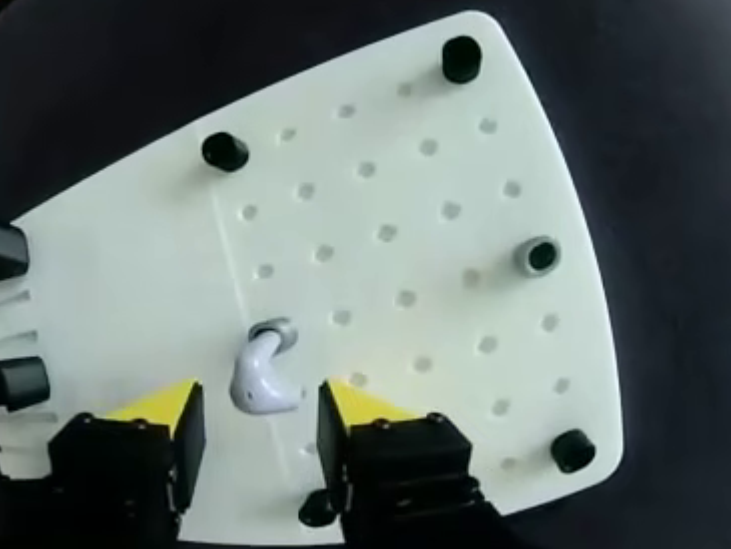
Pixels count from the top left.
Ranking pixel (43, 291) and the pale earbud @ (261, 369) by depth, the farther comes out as pixel (43, 291).
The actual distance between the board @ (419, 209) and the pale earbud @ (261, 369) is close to 6 cm.
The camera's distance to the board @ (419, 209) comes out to 13 cm.
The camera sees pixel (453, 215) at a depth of 12 cm.
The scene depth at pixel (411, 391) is 13 cm.
